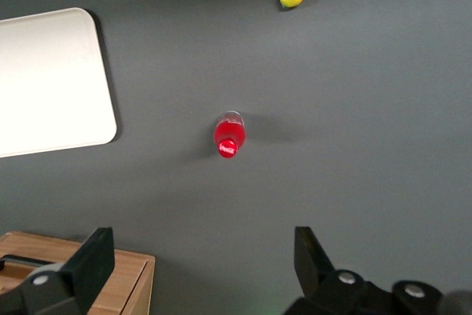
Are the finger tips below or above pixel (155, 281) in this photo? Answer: The finger tips appear above pixel (155, 281) in the photo.
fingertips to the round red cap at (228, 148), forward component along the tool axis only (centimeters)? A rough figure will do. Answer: 27 cm.
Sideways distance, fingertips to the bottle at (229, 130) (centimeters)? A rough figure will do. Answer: Roughly 2 cm right for the bottle at (229, 130).
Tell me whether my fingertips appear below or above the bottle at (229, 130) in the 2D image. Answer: In the 2D image, the fingertips are below the bottle at (229, 130).
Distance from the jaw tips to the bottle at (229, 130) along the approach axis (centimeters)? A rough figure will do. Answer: About 32 cm along the axis.
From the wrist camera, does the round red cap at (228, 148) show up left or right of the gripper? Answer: Easy: right.
